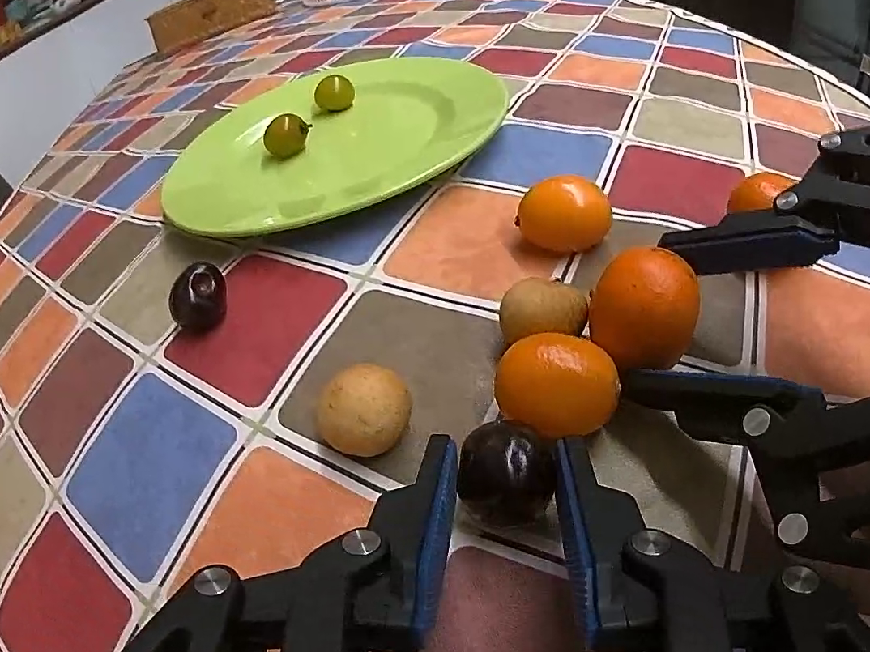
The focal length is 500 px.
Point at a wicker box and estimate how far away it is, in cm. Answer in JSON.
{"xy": [242, 1], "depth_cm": 69.5}
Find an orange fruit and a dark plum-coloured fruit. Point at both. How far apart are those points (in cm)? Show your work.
Orange fruit: at (557, 385), depth ≈ 12.9 cm
Dark plum-coloured fruit: at (508, 461), depth ≈ 11.4 cm
Gap across the image ≈ 2.1 cm
Depth gap = 12.9 - 11.4 = 1.5 cm
Straight-line distance = √(gap across the image² + depth gap²) = √(2.1² + 1.5²) = 2.6 cm
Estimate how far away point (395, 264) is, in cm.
20.5
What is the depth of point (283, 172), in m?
0.26
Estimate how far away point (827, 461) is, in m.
0.09
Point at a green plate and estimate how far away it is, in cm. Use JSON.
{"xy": [422, 114], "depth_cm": 29.4}
